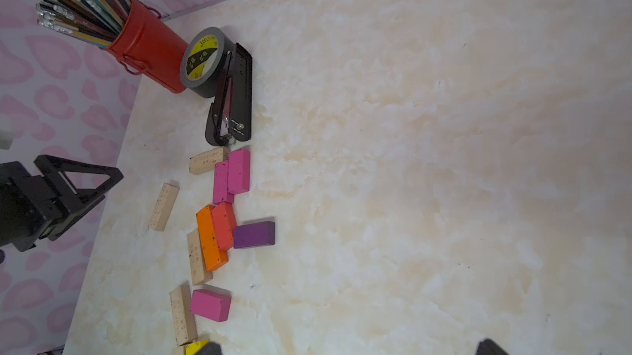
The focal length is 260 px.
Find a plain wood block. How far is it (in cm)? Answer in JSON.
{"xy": [169, 192], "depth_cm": 43.6}
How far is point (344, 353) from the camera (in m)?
0.281
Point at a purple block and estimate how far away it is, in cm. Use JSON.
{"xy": [253, 235], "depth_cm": 34.3}
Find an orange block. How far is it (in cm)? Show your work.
Position in the image: (215, 257)
Opposite edges: (203, 208), (218, 268)
Apparent size = √((218 - 203)² + (268 - 208)²) = 62 px
Actual size ≈ 9.1 cm
Depth = focal length · actual size / apparent size = 260 · 9.1 / 62 = 38.2 cm
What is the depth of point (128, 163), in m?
0.531
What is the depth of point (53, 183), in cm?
28.3
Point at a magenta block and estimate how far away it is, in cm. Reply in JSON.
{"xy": [210, 305], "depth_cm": 34.9}
